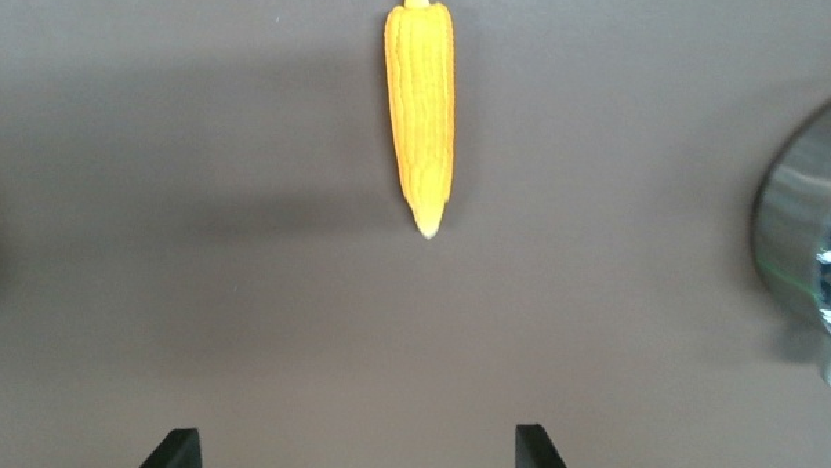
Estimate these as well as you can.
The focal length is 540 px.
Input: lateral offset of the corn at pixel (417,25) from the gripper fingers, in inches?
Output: right: 1.1
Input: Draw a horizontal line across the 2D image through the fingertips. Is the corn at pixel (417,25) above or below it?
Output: Above
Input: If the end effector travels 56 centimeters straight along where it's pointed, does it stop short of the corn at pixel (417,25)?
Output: No
